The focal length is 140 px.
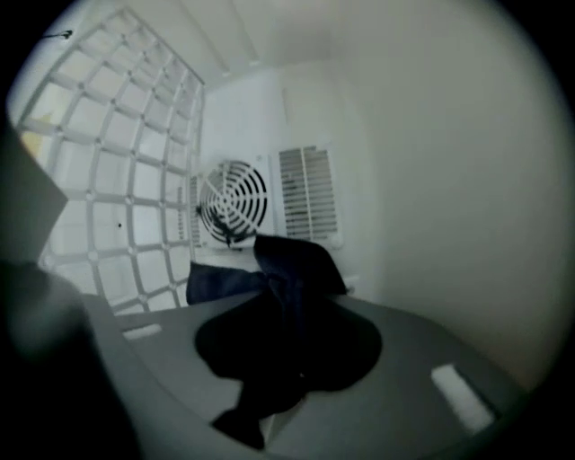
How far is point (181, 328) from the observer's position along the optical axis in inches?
1.49

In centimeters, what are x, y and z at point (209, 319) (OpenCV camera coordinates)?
(-3.7, 4.4, 4.9)

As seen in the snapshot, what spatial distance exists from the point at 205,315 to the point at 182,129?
0.759ft

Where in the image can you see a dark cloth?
(292, 256)

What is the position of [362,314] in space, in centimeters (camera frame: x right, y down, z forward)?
(3.5, 4.3, 5.4)

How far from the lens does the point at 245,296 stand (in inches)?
3.20

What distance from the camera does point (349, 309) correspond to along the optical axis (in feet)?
0.196

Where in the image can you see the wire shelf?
(116, 180)

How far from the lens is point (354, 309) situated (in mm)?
59

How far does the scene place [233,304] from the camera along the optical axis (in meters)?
0.067

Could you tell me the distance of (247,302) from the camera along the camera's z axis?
7.3 cm

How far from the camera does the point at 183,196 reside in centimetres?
13.6

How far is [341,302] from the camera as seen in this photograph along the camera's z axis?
69 mm
